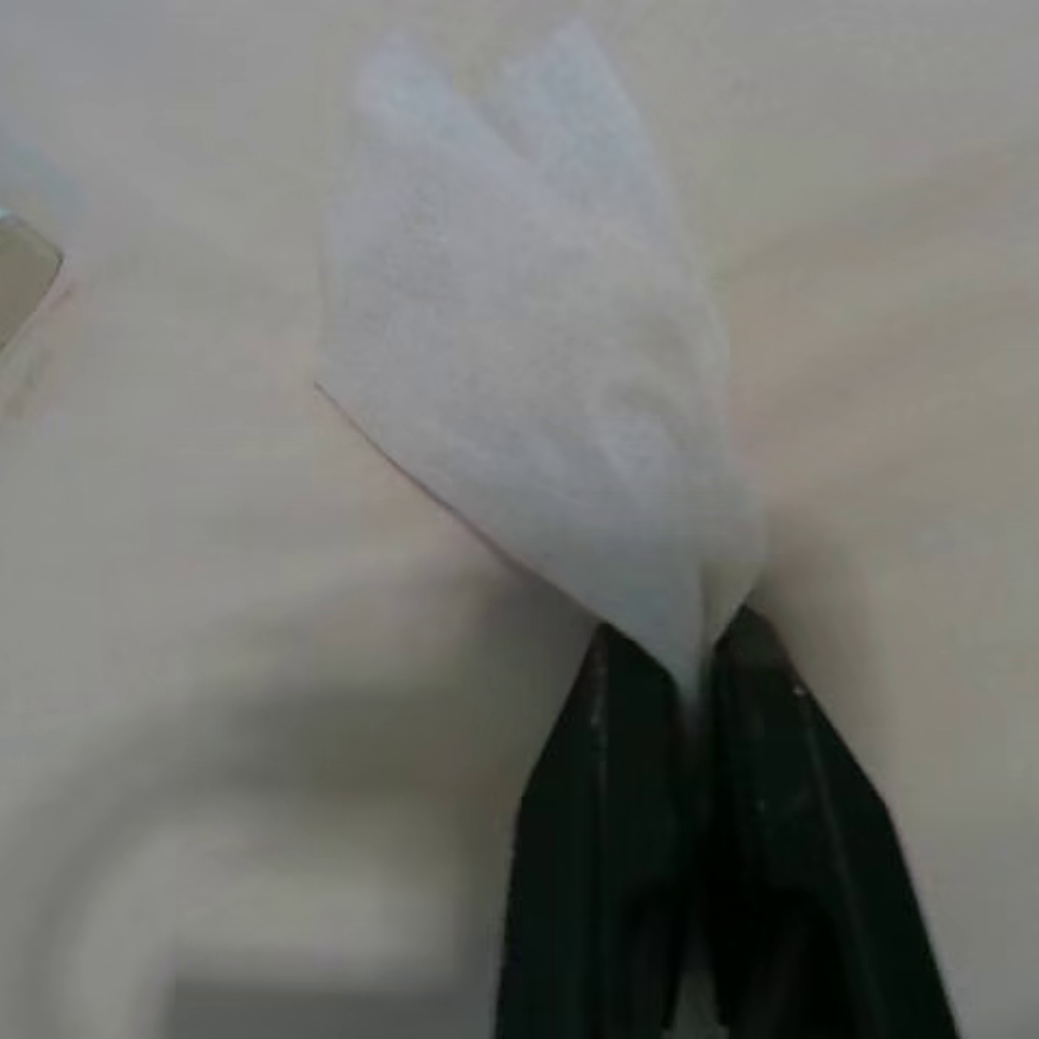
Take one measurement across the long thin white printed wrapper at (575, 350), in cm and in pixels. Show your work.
Physical span ≈ 4.3 cm
Edge pixels: (366, 432), (709, 299)
Apparent span = √((709 − 366)² + (432 − 299)²) = 368 px
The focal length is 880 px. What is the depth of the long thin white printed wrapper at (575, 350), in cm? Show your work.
Depth = focal length × physical span ÷ apparent span = 880 × 4.3 ÷ 368 = 10.3 cm
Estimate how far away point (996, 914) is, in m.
0.09
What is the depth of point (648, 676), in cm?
7.8
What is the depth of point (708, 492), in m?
0.09
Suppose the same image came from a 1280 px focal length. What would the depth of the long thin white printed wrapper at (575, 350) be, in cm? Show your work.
Depth = focal length × physical span ÷ apparent span = 1280 × 4.3 ÷ 368 = 15.0 cm
